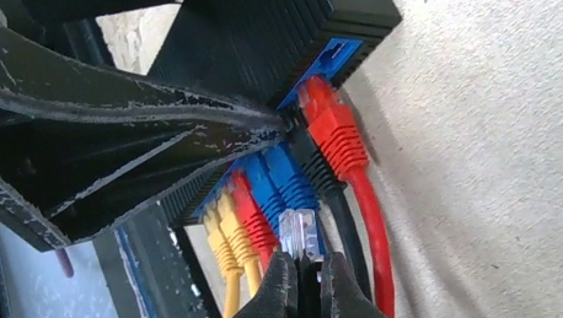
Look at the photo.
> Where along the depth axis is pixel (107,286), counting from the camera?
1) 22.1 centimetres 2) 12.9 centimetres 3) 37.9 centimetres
3) 37.9 centimetres
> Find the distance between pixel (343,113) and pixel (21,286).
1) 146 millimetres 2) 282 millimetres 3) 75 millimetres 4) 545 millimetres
4) 545 millimetres
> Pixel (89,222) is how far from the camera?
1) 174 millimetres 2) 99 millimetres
1) 174 millimetres
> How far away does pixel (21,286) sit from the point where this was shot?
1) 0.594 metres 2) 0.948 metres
1) 0.594 metres
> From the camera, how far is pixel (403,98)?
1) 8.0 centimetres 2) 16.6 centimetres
2) 16.6 centimetres
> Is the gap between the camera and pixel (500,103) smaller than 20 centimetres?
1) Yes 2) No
1) Yes
